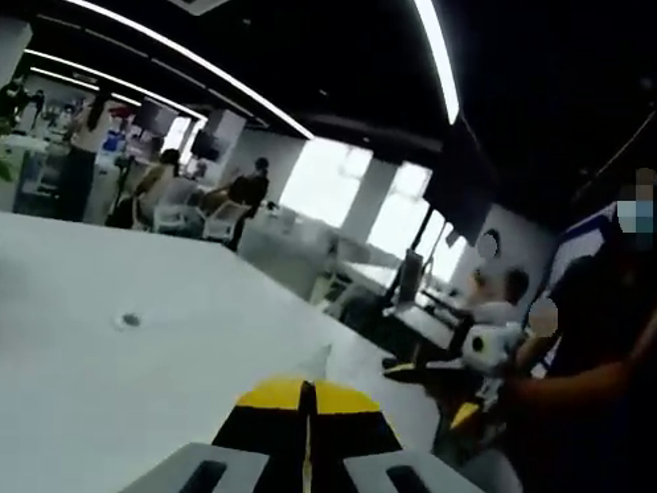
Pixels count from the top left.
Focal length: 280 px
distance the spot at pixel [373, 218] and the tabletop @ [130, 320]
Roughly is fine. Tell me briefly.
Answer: 16 feet
